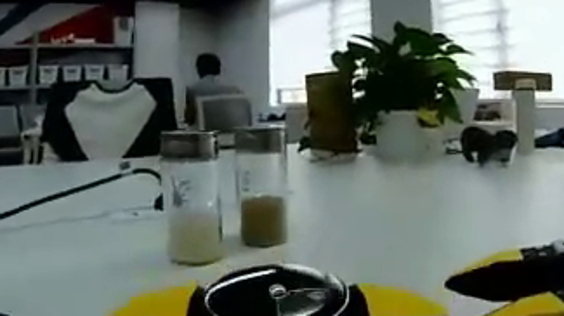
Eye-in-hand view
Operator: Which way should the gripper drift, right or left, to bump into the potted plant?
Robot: Right
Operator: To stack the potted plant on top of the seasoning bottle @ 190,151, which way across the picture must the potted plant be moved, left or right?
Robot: Left
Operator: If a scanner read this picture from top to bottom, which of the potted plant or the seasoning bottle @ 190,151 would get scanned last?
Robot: The seasoning bottle
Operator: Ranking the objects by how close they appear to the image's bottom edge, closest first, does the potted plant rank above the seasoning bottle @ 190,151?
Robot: No
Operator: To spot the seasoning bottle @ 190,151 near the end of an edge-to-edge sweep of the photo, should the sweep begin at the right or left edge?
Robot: Right
